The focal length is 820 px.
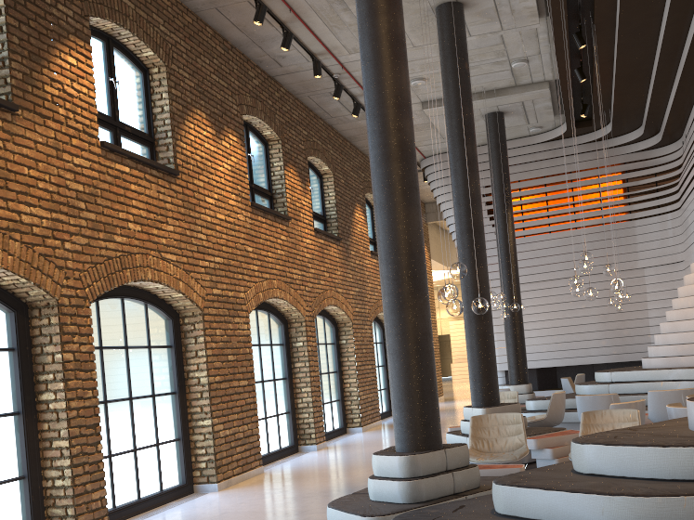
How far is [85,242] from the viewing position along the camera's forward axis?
7.96 m

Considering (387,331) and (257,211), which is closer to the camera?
(387,331)

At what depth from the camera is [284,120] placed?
14.1m

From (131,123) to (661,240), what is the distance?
11.8 metres

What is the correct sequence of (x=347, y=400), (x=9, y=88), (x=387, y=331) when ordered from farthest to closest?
(x=347, y=400)
(x=9, y=88)
(x=387, y=331)

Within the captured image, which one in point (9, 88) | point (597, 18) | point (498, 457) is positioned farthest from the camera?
point (597, 18)

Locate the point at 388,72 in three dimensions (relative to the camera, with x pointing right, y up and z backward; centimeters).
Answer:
(33, 145, -656)

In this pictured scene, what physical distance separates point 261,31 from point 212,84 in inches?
44.3

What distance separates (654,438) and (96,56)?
7.30 metres

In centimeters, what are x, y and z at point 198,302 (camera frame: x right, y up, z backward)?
(-181, -52, -1005)

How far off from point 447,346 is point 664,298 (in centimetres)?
3009

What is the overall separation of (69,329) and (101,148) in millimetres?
2014

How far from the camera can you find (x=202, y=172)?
10.7 metres

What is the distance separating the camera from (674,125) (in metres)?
16.0

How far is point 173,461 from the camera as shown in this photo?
967cm

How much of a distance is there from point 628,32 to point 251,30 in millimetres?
5349

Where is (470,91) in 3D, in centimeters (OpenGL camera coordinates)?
(163, 220, -1100)

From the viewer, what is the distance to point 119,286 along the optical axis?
8.42m

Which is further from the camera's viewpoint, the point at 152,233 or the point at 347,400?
the point at 347,400

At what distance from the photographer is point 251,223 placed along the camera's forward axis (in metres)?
12.0

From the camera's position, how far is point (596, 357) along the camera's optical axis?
1793cm

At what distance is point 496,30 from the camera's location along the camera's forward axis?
12138 millimetres

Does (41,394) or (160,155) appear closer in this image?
(41,394)
